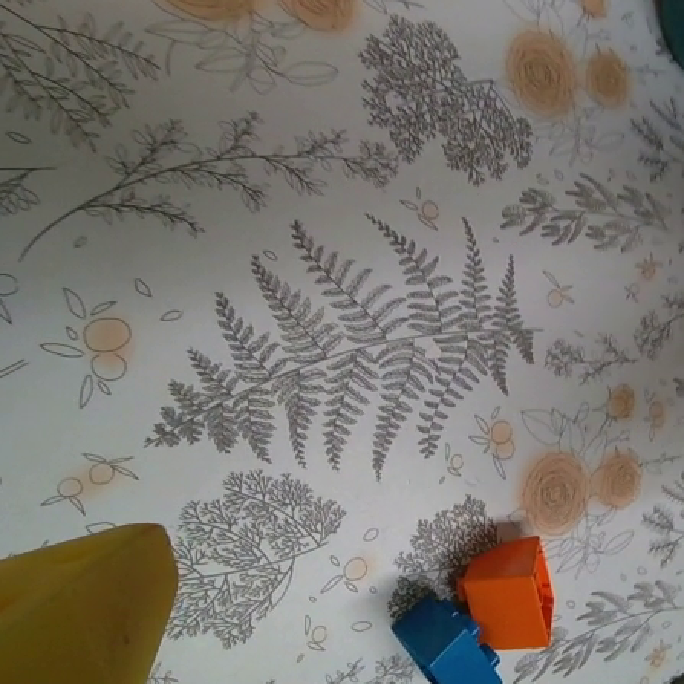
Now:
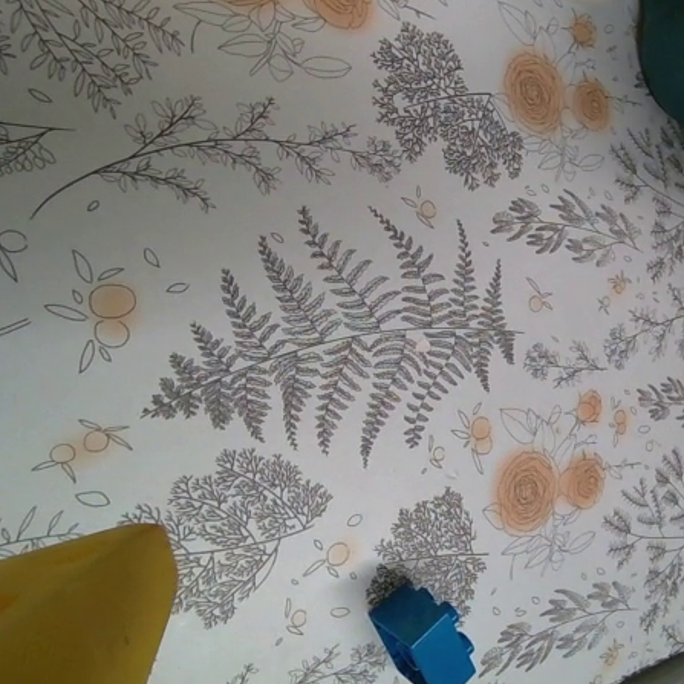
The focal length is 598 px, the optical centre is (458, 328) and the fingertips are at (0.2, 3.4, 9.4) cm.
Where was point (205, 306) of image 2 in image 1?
[201, 332]
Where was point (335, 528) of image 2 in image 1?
[351, 544]
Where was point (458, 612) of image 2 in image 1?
[483, 623]
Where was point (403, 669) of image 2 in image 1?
[431, 680]
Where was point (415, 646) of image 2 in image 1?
[434, 663]
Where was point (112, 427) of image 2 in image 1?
[116, 459]
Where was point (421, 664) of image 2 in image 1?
[441, 679]
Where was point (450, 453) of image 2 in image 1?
[469, 460]
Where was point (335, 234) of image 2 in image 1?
[332, 246]
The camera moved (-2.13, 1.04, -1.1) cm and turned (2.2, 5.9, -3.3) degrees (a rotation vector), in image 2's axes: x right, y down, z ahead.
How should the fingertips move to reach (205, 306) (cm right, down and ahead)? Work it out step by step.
In image 1: (201, 332)
Lens distortion: small
With the camera's turn undone = (201, 332) rotated by (-2.2, -5.9, 3.3) degrees = (124, 338)
Disparity in x = 124 - 205 = -81 px
Pixels from centre = 124 - 458 = -334 px
Depth = (focal length * move right - pixels from centre * move ahead) / disparity = (598 * (-2.13) - (-334) * (-1.1)) / (-81) = (-1273.74 - 367.4) / (-81) = -1641.14 / (-81) = 20.3 cm
Right of the camera = (x - centre x) * depth / focal length = (205 - 458) * 20.3 / 598 = -8.6 cm
Down from the camera = (y - centre y) * depth / focal length = (306 - 328) * 20.3 / 598 = -0.7 cm
From the fingertips = (right, down, depth) - fingertips = (-8.6, -0.7, 20.3) - (0.2, 3.4, 9.4) = (-8.8, -4.1, 10.9) cm
Between the fingers? no
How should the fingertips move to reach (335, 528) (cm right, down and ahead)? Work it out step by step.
In image 1: (351, 544)
Lens distortion: small
With the camera's turn undone = (351, 544) rotated by (-2.2, -5.9, 3.3) degrees = (270, 568)
Disparity in x = 270 - 335 = -65 px
Pixels from centre = 270 - 458 = -188 px
Depth = (focal length * move right - pixels from centre * move ahead) / disparity = (598 * (-2.13) - (-188) * (-1.1)) / (-65) = (-1273.74 - 206.8) / (-65) = -1480.54 / (-65) = 22.8 cm
Right of the camera = (x - centre x) * depth / focal length = (335 - 458) * 22.8 / 598 = -4.7 cm
Down from the camera = (y - centre y) * depth / focal length = (528 - 328) * 22.8 / 598 = 7.6 cm
From the fingertips = (right, down, depth) - fingertips = (-4.7, 7.6, 22.8) - (0.2, 3.4, 9.4) = (-4.9, 4.2, 13.4) cm
Between the fingers? no
